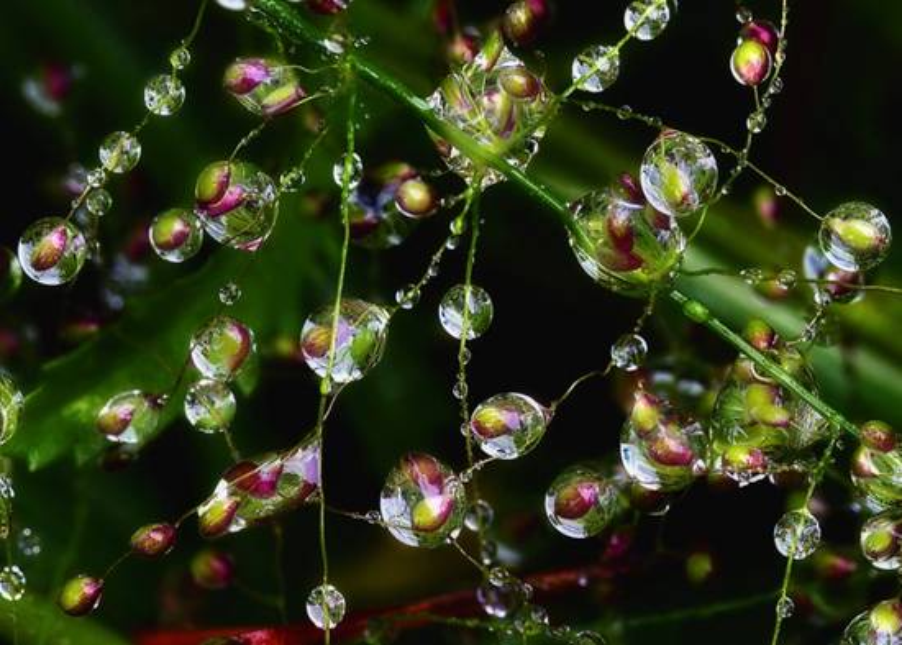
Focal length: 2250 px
Give me the depth of the translucent water bead at 763,414.
a: 22 mm
b: 12 mm
c: 40 mm
d: 72 mm
d
The red plant stem at 361,621 is how far from the translucent water bead at 763,414?
17 mm
